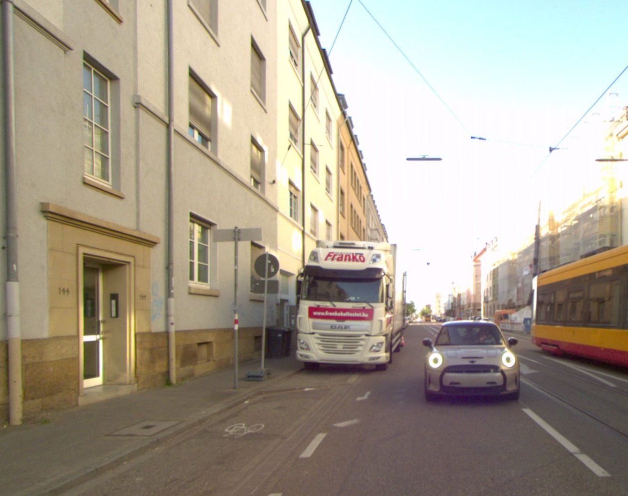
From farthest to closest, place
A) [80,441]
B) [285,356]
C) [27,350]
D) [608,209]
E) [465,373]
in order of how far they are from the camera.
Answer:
[608,209] → [285,356] → [27,350] → [465,373] → [80,441]

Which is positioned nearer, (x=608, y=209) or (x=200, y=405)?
(x=200, y=405)

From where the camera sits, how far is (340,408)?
7.91 m

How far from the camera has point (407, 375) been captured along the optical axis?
457 inches

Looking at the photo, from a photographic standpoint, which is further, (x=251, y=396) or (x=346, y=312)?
(x=346, y=312)

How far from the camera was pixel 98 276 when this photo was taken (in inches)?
360

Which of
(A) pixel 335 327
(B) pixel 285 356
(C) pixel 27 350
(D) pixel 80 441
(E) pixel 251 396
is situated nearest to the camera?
(D) pixel 80 441

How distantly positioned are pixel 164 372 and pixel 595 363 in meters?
12.5

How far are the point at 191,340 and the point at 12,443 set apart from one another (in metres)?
4.91

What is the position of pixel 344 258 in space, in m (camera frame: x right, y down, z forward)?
(0.91, 0.28, 12.06)

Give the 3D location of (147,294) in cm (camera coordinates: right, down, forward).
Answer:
(-304, 99, 970)

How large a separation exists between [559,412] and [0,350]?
25.7ft

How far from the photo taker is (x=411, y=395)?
8611mm

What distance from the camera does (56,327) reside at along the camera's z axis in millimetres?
7514

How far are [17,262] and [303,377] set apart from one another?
22.5 ft

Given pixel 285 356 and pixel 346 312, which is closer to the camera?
pixel 346 312

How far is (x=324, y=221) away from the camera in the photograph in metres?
26.2

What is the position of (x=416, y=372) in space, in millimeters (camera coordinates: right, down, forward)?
(3036, 3633, 12283)

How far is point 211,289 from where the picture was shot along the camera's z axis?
12.5m

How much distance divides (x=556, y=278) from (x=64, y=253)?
1358cm

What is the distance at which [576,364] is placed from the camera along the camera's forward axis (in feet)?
40.2

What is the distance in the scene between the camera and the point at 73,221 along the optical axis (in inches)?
317

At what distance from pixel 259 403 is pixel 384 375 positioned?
4474mm
